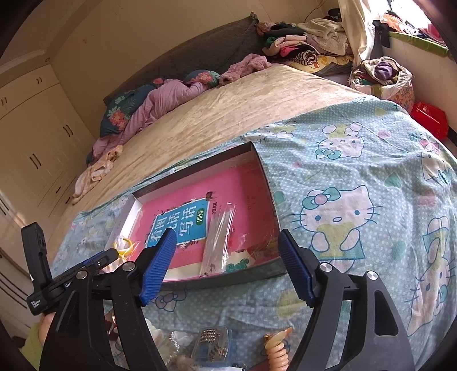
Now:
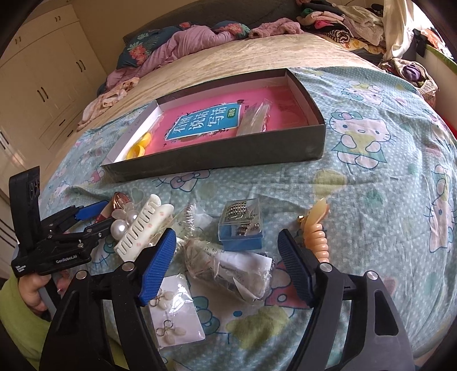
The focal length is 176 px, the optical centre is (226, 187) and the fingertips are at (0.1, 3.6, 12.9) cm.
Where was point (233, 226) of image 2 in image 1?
[208, 345]
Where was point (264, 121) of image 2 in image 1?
[227, 239]
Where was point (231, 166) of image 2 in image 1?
[204, 288]
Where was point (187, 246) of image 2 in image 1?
[175, 361]
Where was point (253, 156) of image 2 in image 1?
[222, 278]
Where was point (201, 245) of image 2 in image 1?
[186, 361]
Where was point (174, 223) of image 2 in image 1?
[163, 344]
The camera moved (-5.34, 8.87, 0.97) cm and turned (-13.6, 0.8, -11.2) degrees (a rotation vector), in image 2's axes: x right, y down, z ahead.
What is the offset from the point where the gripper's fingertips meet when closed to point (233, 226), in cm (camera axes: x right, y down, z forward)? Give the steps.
In image 1: (208, 345)
Lens distortion: too large to triangulate
Depth by eye ≈ 12.9 cm
Right of the camera = (x - centre x) · depth / focal length = (233 - 226) · 12.9 / 176 = 0.5 cm
Down from the camera = (y - centre y) · depth / focal length = (226 - 187) · 12.9 / 176 = 2.9 cm
From the fingertips = (right, down, depth) - fingertips = (0.5, 2.9, 12.9) - (0.1, 3.6, 12.9) = (0.4, -0.7, 0.0) cm
Between the fingers? yes
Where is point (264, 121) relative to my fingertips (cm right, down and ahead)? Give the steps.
In image 1: (227, 239)
Lens distortion: too large to triangulate
Depth by eye ≈ 19.2 cm
Right of the camera ≈ 4.4 cm
Down from the camera ≈ -7.7 cm
From the fingertips = (right, down, depth) - fingertips = (4.4, -7.7, 19.2) - (0.1, 3.6, 12.9) = (4.3, -11.3, 6.3) cm
Between the fingers? no
